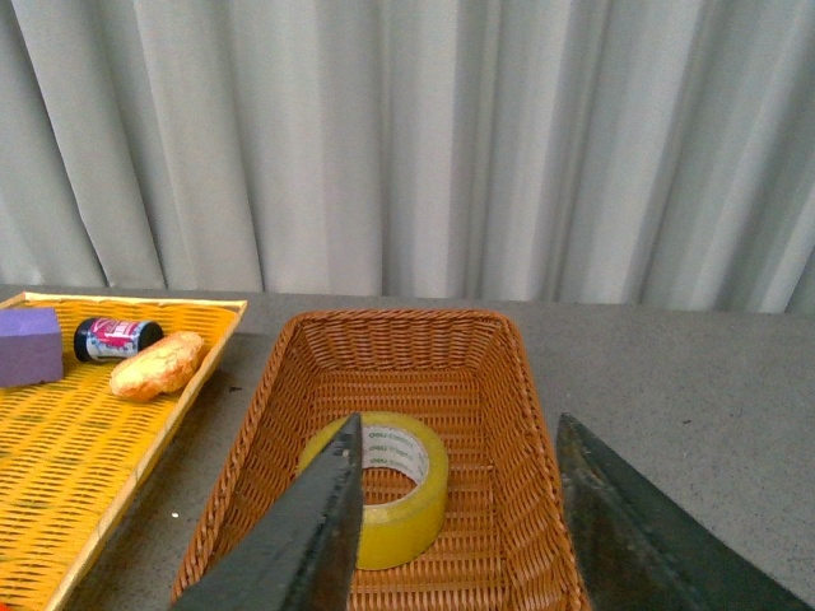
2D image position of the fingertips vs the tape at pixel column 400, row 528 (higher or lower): higher
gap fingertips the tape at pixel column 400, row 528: 10 in
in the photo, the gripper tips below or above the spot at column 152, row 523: above
